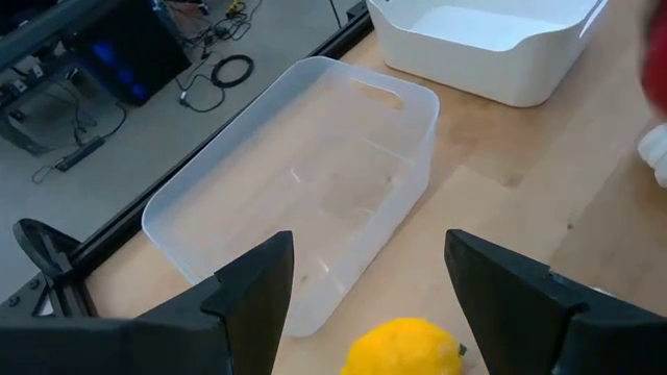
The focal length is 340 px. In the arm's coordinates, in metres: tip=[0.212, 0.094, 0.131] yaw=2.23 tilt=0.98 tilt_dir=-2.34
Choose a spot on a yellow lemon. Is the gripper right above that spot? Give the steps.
Yellow lemon: at (405, 349)
Spot straight below the gripper: (392, 327)
Offset right in the image ~ 0.006 m
Offset up in the image ~ -0.011 m
Image right, in the arm's axes = (cos(yaw), sin(yaw)) = (cos(2.23), sin(2.23)) = (-0.612, 0.790)
Image up, in the arm's axes = (-sin(yaw), cos(yaw)) = (-0.790, -0.612)
Move = offset right * image right + offset up * image up = 0.006 * (-0.612, 0.790) + (-0.011) * (-0.790, -0.612) = (0.005, 0.011) m
Target = tip + move = (0.212, 0.094) + (0.005, 0.011) = (0.217, 0.105) m
Distance to move = sqrt(0.005**2 + 0.011**2) = 0.012 m
Lined up (within 0.02 m)? 0.012 < 0.02, so yes
